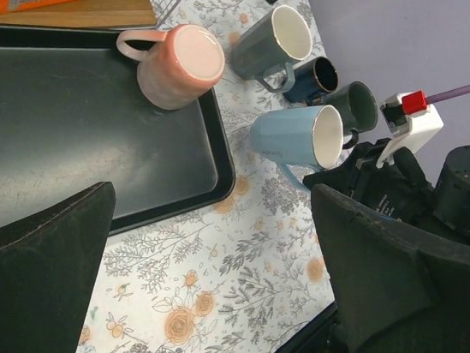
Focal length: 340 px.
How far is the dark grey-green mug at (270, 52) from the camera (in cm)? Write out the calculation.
Actual span ≈ 11.5 cm
Edges: (256, 79), (294, 8)
Apparent span = √((294 − 256)² + (79 − 8)²) = 81 px
Depth = focal length × actual span ÷ apparent span = 340 × 11.5 ÷ 81 = 48.3 cm
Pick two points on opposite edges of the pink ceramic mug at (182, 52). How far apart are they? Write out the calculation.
Actual span ≈ 10.9 cm
Edges: (138, 77), (213, 35)
Apparent span = √((213 − 138)² + (77 − 35)²) = 86 px
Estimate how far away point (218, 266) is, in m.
0.46
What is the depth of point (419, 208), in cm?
31.7
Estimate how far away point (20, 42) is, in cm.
36.4
